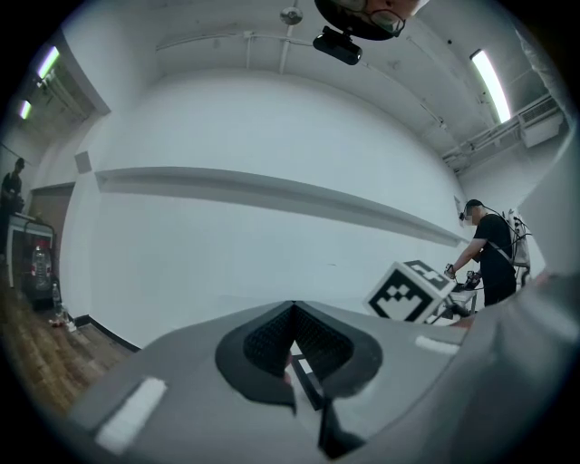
camera range to the point at (353, 216) (centimeters): 103
the point at (217, 291) depth estimate (centimeters): 73
measured depth of the point at (261, 130) (centimeters): 81
